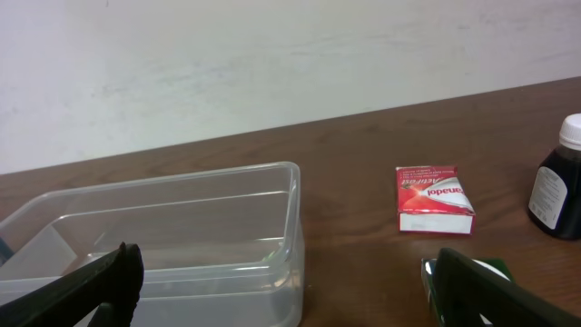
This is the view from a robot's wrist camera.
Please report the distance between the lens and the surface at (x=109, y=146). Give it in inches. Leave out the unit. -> 25.9
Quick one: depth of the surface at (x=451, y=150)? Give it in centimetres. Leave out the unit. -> 43.3
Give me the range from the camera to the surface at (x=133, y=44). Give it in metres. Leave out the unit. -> 0.548
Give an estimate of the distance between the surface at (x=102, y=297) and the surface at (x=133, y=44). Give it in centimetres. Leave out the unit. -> 58.9
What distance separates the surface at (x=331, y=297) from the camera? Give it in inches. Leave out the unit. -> 10.7
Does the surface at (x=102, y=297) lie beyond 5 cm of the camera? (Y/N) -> Y
